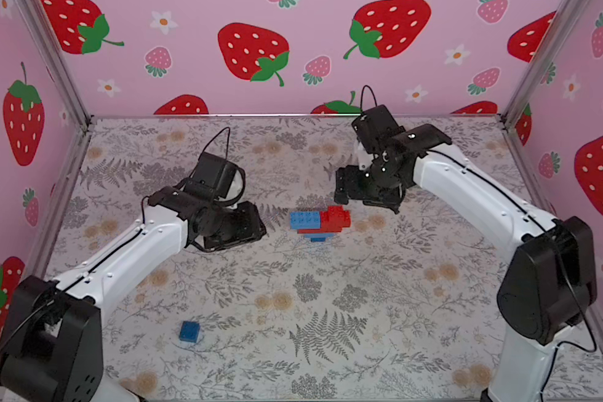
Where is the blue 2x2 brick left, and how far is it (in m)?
(189, 330), 0.858 m
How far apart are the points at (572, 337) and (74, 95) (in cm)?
125.4
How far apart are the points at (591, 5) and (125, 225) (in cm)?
113.3
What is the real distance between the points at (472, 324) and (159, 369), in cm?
60.6
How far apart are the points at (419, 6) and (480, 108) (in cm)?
39.7
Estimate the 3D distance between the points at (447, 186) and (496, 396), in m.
0.329
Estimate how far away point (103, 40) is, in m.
1.086
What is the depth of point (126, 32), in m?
1.068
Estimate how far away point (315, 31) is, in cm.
107.6
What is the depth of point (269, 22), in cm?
105.0
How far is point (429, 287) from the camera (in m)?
0.926
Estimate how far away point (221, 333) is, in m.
0.867
